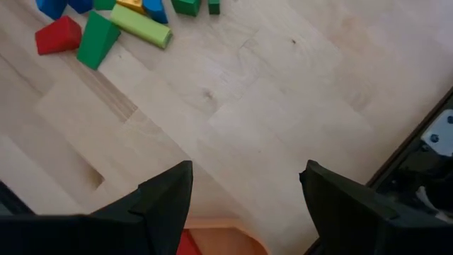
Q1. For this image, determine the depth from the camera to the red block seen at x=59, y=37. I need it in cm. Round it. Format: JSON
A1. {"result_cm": 28}

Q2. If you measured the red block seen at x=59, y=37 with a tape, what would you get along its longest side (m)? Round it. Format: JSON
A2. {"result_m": 0.06}

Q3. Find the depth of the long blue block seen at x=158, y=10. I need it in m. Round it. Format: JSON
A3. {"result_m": 0.27}

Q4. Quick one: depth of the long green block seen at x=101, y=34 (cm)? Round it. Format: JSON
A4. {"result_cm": 28}

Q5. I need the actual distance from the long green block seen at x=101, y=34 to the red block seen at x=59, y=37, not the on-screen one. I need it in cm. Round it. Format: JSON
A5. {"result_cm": 5}

